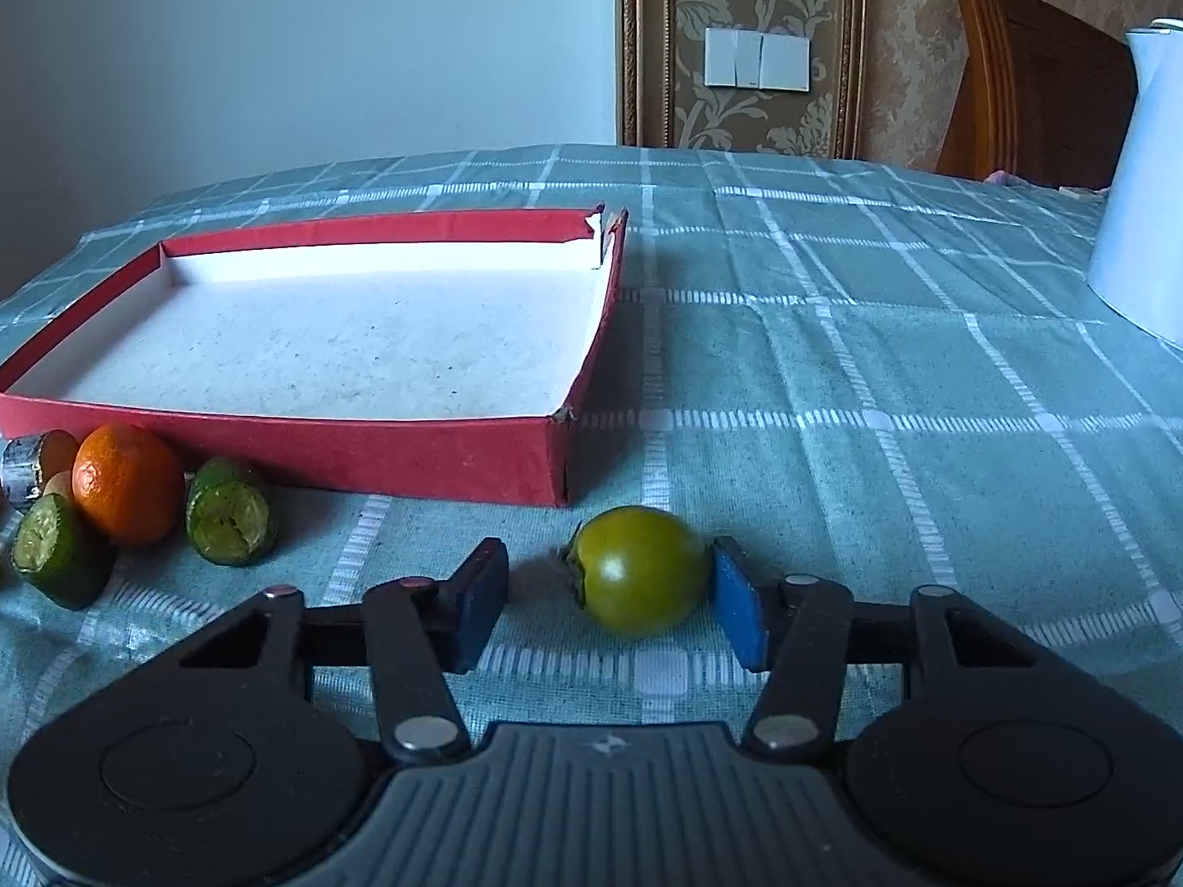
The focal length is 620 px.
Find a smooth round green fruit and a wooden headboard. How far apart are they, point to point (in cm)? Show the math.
Smooth round green fruit: pixel (638, 563), depth ≈ 13.3 cm
Wooden headboard: pixel (1048, 87), depth ≈ 82.2 cm
Offset in the image plane ≈ 104.6 cm
Depth offset = 82.2 − 13.3 = 68.9 cm
Straight-line distance = √(offset in the image plane² + depth offset²) = √(104.6² + 68.9²) = 125.3 cm
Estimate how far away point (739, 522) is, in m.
0.180
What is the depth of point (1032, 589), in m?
0.150
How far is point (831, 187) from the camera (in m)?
0.491
